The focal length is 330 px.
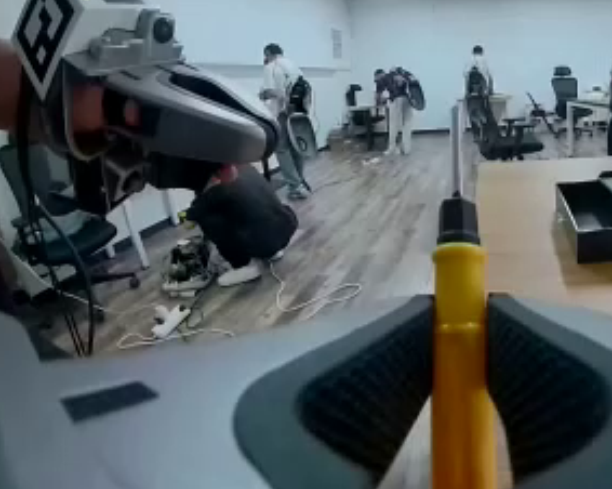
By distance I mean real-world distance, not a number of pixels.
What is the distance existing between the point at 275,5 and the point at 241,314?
3.991m

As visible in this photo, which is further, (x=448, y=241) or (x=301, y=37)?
(x=301, y=37)

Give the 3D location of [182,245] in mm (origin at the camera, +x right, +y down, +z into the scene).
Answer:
(-884, 32, 2578)

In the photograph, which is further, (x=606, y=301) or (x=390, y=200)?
(x=390, y=200)

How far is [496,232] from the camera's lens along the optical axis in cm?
56.1

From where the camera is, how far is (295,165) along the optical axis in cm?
356.3

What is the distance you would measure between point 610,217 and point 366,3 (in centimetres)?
632.8

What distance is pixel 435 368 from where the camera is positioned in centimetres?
11.2

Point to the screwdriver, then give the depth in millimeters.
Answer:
[457,392], 109 millimeters

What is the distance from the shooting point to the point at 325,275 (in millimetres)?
2096

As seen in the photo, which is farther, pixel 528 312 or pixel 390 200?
pixel 390 200

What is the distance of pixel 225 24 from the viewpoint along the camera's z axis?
133.64 inches

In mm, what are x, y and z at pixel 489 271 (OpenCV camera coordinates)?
(273, 56, 465)

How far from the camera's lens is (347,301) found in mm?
1814

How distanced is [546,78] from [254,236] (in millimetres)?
5126

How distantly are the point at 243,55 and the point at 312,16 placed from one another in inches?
67.73

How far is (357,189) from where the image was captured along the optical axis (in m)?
3.486

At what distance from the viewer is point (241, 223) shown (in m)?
2.072
